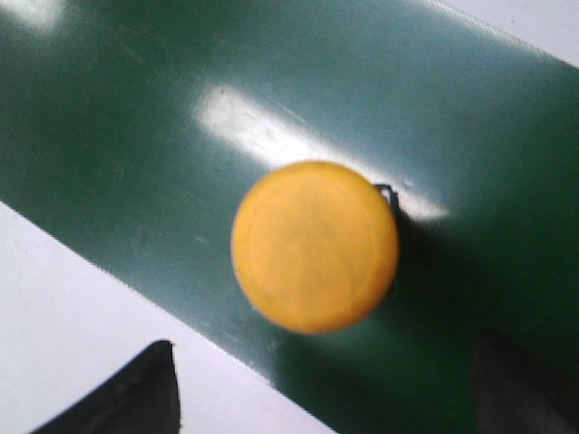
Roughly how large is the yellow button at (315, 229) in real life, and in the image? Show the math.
Real span ≈ 3.7 cm
Endpoints: (315, 162), (315, 333)
Apparent span = 333 − 162 = 171 px
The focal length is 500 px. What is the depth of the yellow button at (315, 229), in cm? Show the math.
Depth = focal length × real span ÷ apparent span = 500 × 3.7 ÷ 171 = 10.8 cm
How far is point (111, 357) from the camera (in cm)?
28.1
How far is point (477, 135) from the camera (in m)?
0.17
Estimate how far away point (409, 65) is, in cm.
18.0
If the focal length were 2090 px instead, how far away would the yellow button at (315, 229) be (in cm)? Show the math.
Depth = focal length × real span ÷ apparent span = 2090 × 3.7 ÷ 171 = 45.2 cm
